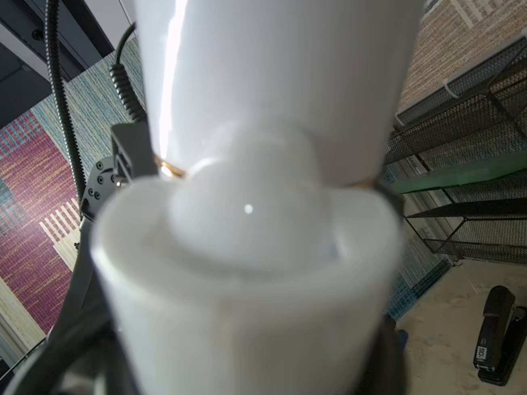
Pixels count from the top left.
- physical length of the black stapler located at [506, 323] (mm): 152
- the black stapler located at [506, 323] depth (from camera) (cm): 46.5
